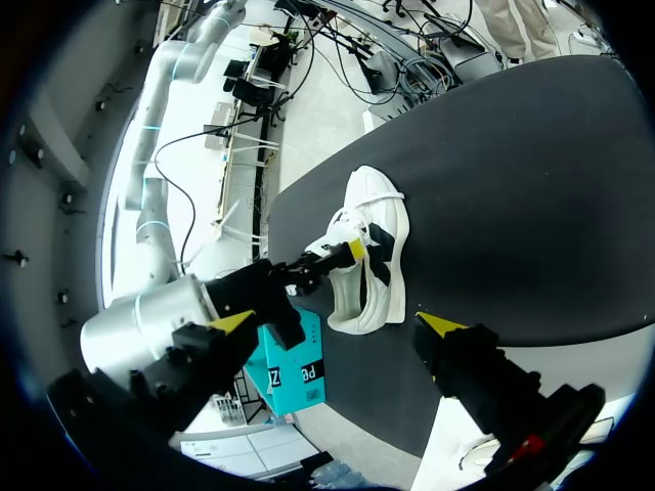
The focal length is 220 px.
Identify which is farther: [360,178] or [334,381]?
[334,381]

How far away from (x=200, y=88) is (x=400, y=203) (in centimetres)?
466.0

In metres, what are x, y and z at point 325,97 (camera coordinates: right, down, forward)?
(-0.072, -1.579, 2.009)

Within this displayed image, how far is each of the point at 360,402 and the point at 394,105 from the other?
4.080 feet

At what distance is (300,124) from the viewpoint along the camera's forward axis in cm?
245.7

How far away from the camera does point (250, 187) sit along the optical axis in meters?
3.359

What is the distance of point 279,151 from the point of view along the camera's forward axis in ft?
9.614

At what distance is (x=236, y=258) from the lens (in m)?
3.087

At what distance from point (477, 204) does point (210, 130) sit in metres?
3.323

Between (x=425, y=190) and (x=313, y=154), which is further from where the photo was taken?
(x=313, y=154)

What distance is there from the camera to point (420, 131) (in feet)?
1.050

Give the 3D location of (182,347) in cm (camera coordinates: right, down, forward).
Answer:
(-5.8, 4.1, 6.0)

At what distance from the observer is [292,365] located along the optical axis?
0.469 m

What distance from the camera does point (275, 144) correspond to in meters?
2.989

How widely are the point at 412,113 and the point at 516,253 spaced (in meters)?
0.297

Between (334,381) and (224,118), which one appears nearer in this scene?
(334,381)

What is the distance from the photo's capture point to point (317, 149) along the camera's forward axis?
2067 millimetres

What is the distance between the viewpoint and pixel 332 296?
1.666 feet

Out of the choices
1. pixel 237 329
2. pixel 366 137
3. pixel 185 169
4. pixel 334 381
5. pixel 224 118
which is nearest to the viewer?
pixel 237 329

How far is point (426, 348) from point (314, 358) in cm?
51.2

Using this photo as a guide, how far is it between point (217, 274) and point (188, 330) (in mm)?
3295

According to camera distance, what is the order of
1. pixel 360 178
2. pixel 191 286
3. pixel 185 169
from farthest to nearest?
pixel 185 169
pixel 360 178
pixel 191 286

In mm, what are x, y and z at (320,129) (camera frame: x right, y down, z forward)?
(-121, -1156, 2035)
